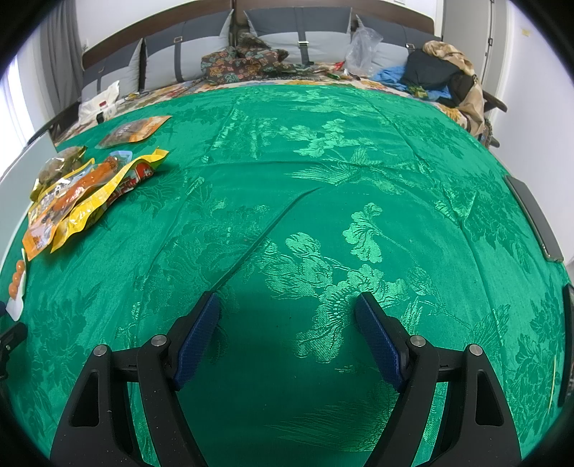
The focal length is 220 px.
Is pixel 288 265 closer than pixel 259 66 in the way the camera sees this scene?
Yes

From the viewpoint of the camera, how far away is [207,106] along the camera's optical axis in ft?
1.112

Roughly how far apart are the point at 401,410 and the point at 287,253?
0.366 feet

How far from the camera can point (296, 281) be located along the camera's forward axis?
0.128 m

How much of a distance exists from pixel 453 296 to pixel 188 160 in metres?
0.274

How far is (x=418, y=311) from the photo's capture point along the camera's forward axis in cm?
11.1

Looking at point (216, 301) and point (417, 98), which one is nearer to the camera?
point (216, 301)

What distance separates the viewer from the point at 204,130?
0.266 metres

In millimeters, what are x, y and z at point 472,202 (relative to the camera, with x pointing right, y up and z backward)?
(205, 38, -172)

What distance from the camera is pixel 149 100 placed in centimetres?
74.6

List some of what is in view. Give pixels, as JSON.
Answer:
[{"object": "snacks", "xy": [83, 194]}]

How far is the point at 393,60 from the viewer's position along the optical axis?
79.9cm

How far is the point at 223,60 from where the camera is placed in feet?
2.586

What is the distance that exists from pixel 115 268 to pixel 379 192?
0.226m

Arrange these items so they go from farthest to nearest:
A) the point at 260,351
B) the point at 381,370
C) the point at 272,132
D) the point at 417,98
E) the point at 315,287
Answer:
the point at 417,98 > the point at 272,132 > the point at 315,287 > the point at 260,351 > the point at 381,370

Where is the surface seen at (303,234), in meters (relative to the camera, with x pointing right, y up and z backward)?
(0.013, 0.002, -0.150)

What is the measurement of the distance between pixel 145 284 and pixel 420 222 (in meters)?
0.210

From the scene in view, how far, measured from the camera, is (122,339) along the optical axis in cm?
10.1
